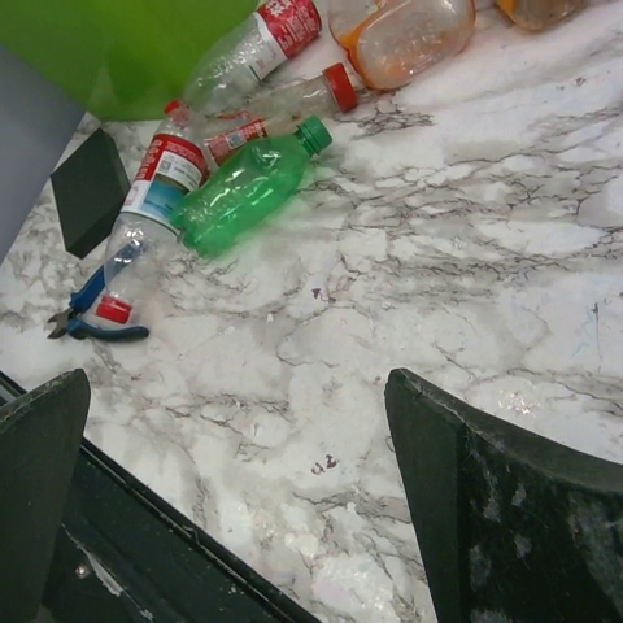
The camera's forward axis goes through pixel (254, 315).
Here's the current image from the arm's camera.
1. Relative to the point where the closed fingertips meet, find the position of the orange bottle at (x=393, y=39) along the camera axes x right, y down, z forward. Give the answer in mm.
(120, -246, 265)
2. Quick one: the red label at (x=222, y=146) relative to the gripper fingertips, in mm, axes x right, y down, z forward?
(-24, -176, 322)
